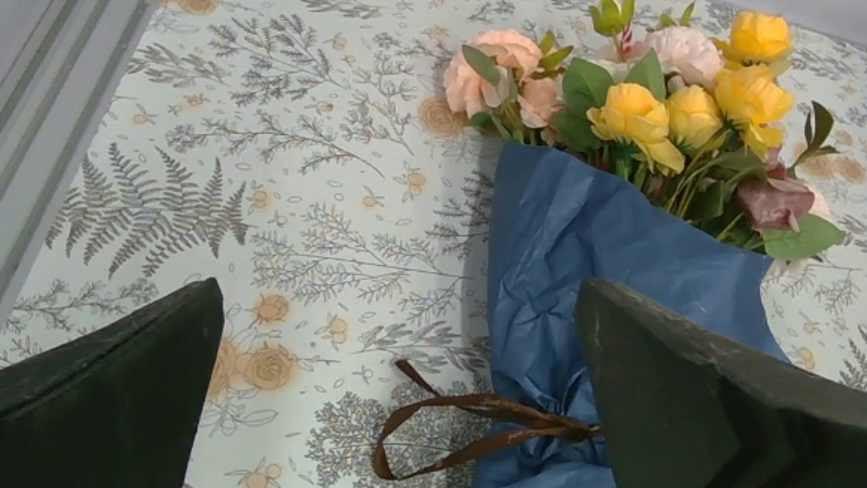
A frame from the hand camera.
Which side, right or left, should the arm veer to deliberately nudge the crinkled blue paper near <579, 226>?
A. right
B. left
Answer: A
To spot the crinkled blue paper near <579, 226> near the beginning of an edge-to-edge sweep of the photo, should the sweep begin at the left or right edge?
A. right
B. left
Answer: A
